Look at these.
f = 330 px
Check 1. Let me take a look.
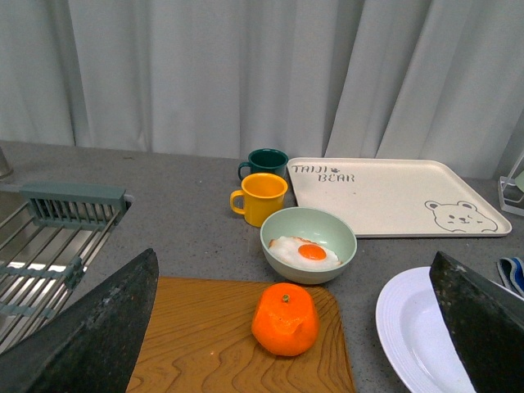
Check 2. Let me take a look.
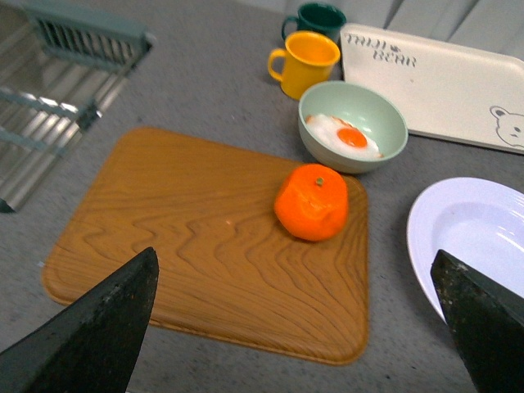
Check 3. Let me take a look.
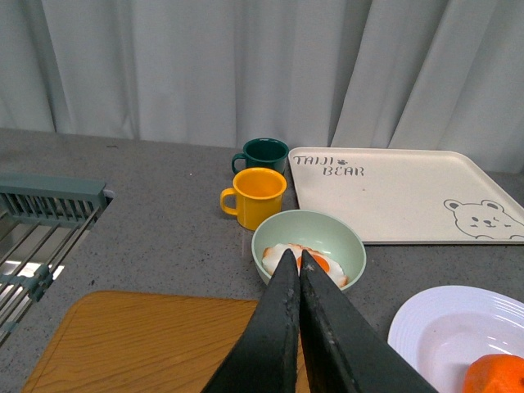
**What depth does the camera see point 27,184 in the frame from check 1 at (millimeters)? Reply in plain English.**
I'd say 630 millimetres.

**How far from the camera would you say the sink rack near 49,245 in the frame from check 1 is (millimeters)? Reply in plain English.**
Maybe 595 millimetres.

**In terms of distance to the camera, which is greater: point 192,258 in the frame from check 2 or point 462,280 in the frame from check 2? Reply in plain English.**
Point 192,258 in the frame from check 2 is the farther one.

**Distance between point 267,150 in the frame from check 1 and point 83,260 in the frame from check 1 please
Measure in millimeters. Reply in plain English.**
It comes to 377 millimetres.

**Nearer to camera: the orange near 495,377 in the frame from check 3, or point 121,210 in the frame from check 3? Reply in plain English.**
The orange near 495,377 in the frame from check 3 is closest.

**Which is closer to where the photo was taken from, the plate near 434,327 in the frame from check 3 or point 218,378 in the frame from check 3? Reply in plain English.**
Point 218,378 in the frame from check 3.

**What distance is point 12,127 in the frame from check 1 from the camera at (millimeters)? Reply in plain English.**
I'd say 771 millimetres.

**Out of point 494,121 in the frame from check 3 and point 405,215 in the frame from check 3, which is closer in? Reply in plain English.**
It's point 405,215 in the frame from check 3.

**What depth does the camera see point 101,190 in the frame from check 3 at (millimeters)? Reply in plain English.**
Roughly 552 millimetres.

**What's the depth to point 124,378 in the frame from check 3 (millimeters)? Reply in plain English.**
I'd estimate 300 millimetres.

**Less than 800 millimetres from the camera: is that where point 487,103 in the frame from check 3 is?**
yes

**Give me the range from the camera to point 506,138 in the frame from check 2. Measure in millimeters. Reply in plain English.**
Roughly 503 millimetres.

